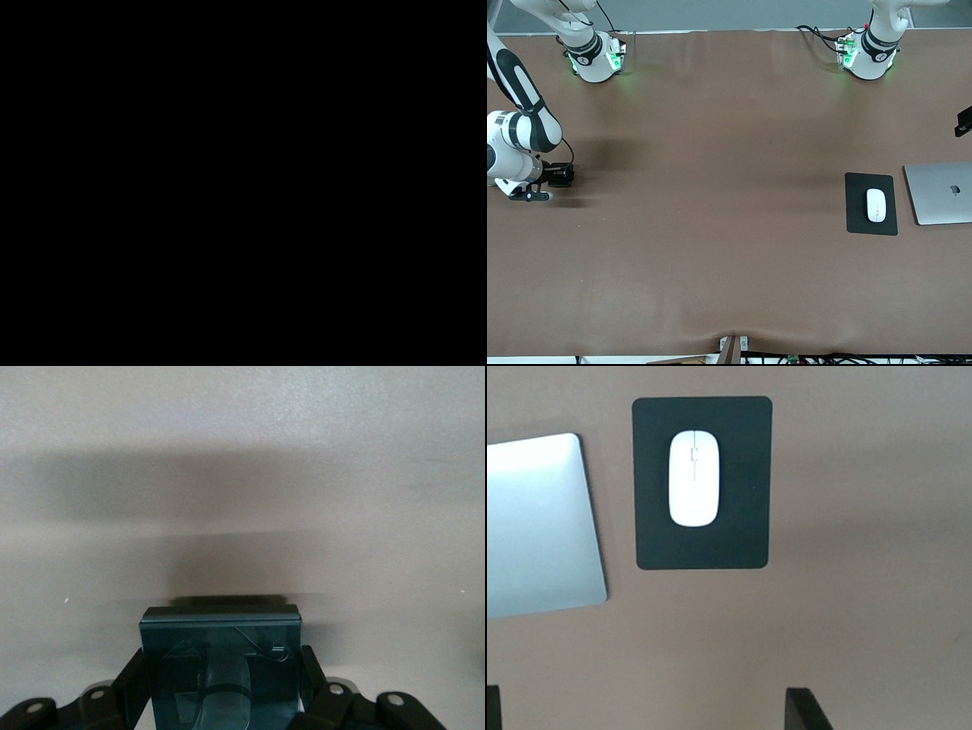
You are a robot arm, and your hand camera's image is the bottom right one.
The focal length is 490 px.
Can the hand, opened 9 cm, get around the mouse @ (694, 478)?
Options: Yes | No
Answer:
Yes
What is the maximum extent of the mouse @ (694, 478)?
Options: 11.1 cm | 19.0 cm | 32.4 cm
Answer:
11.1 cm
